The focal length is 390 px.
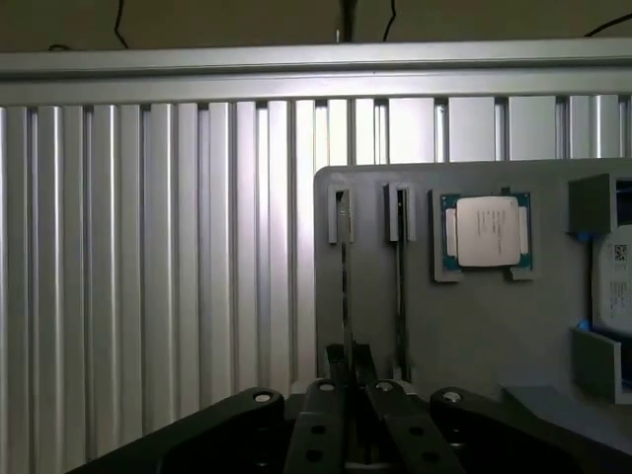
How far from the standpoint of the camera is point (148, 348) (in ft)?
0.863

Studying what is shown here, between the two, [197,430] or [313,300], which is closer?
[197,430]

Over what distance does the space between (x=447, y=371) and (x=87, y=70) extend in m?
0.315

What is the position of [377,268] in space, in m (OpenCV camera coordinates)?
(0.040, 0.017, 0.250)

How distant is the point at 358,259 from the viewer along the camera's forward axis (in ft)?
0.823

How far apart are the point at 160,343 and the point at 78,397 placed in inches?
2.75

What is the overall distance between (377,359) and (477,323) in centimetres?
6.8

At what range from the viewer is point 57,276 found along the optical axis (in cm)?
26.7

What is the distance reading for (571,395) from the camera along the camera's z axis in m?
0.244

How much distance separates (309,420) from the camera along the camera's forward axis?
8.9 cm

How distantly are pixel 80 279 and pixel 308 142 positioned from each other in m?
0.183

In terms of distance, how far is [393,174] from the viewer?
251 mm

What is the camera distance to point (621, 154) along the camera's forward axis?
0.826ft

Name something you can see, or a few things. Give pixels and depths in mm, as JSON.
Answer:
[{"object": "gray tray", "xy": [473, 326], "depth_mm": 247}, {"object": "ram", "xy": [344, 286], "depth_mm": 249}]

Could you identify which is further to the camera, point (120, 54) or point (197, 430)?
point (120, 54)

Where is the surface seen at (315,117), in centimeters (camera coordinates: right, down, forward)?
(0.0, -8.4, 26.2)

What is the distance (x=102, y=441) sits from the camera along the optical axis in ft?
0.864

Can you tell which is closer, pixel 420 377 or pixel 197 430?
pixel 197 430
